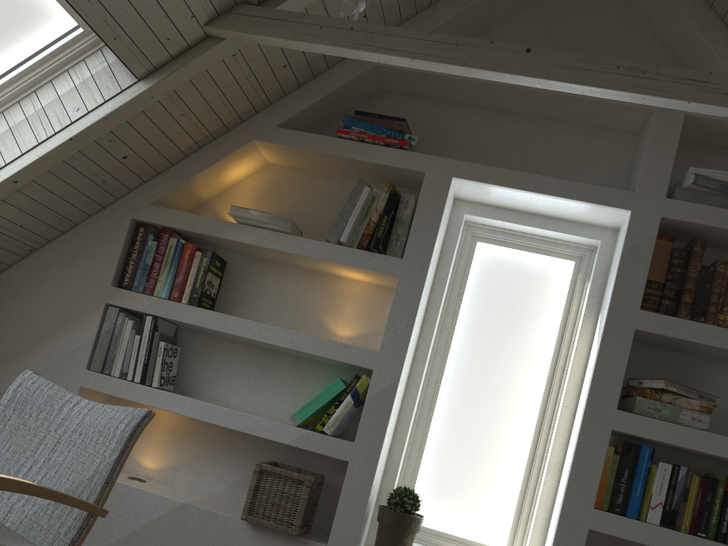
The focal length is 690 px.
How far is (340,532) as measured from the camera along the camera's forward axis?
2.21m

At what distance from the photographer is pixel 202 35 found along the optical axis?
2167 millimetres

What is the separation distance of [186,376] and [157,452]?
312 millimetres

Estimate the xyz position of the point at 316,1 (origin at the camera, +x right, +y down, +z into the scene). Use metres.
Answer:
(-0.15, -0.85, 2.30)

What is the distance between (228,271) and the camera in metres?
2.73

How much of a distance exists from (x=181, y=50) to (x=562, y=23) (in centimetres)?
145

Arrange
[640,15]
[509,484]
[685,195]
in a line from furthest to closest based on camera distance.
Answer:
[640,15] → [509,484] → [685,195]

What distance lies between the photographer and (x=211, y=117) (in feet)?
8.26

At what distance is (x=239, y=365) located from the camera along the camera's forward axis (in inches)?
103

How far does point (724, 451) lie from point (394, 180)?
144cm

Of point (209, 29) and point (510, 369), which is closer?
point (209, 29)

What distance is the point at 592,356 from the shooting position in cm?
235

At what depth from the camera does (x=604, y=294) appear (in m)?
2.45

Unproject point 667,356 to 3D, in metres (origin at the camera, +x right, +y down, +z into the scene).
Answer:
(1.05, 0.29, 2.38)

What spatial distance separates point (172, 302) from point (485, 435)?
1.26 metres

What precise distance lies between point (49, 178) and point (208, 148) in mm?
573

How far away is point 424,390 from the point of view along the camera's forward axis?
8.40ft

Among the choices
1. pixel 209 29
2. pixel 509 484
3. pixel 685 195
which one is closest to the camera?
pixel 209 29

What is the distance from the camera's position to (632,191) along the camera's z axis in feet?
7.70

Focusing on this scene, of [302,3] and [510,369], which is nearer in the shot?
[302,3]

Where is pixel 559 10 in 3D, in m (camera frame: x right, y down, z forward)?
(0.74, -0.98, 2.77)

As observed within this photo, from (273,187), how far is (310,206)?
0.56ft

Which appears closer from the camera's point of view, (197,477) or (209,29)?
(209,29)
